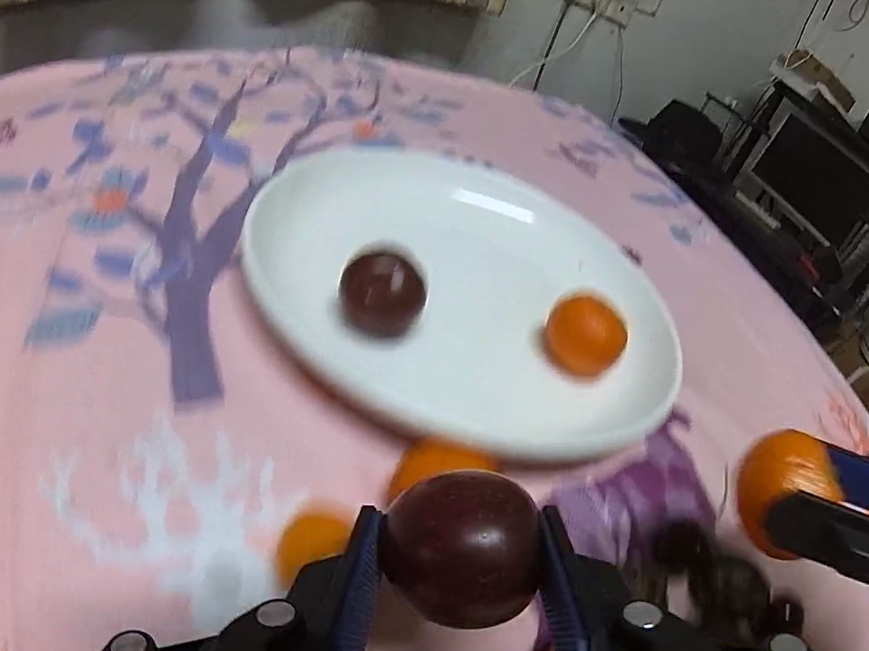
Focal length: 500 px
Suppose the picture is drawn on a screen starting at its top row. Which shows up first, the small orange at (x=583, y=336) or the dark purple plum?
the small orange
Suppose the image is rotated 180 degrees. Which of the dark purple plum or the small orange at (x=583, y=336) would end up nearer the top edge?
the dark purple plum
